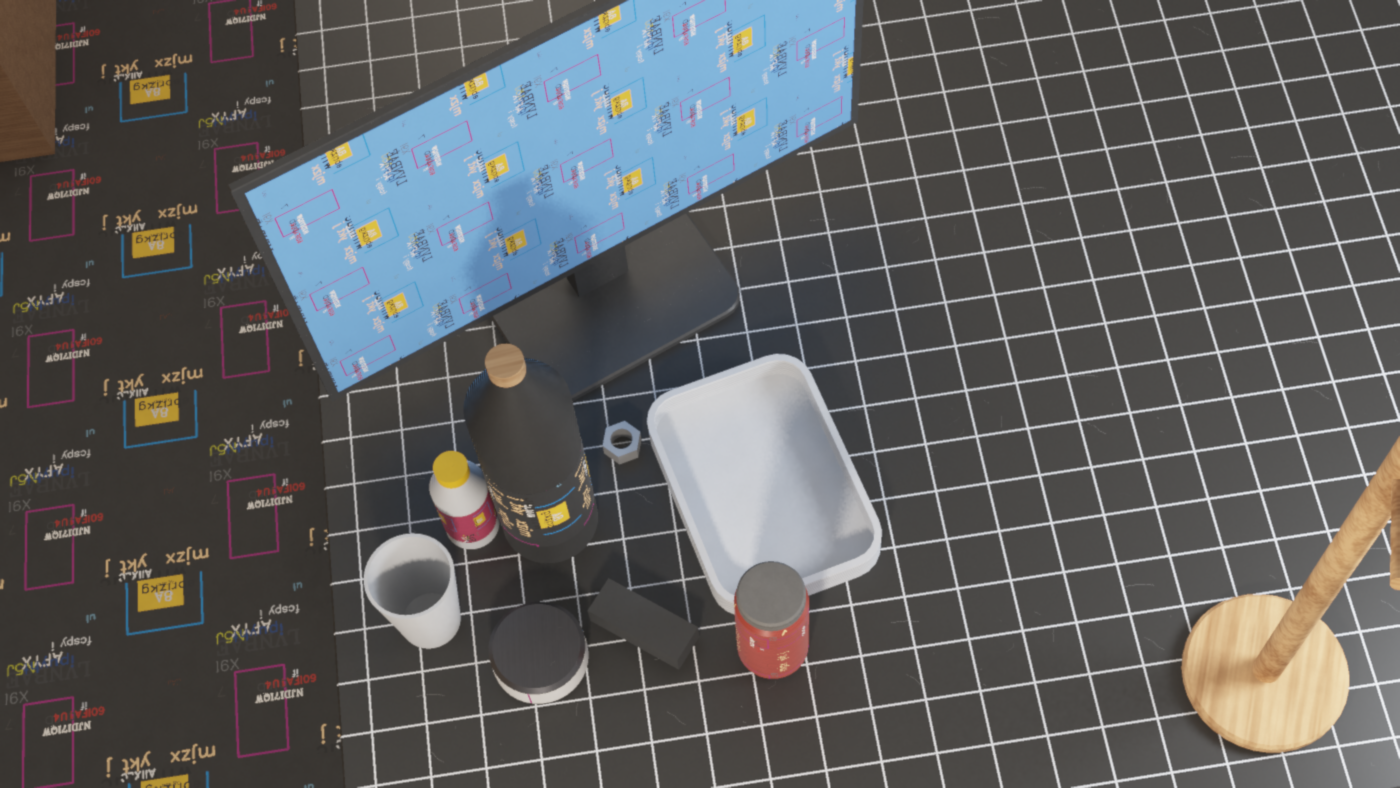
Operator: Which has more distance from the camera: the spot at pixel column 131, row 264 or the bottle @ column 531, row 455?
Robot: The spot at pixel column 131, row 264.
Operator: What is the distance between the camera and the tray @ column 763, row 477?
Robot: 5.8 feet.
Operator: How far is the spot at pixel column 659, row 147 from me, looking through this camera?
Robot: 5.6 feet.
Operator: In three-dimensional space, how far apart are the spot at pixel column 142, row 47 and the bottle @ column 531, row 455?
Robot: 6.0 feet.
Operator: Straight-line distance, the jar @ column 772, row 619 to the tray @ column 763, row 477?
Robot: 0.7 feet.
Operator: please estimate depth for the jar @ column 772, row 619
Robot: 5.2 feet.
Operator: What's the z-distance of the spot at pixel column 1341, row 610 from the camera?
Robot: 5.6 feet.
Operator: What's the distance from my viewpoint to the spot at pixel column 325, row 604?
Robot: 8.7 feet.
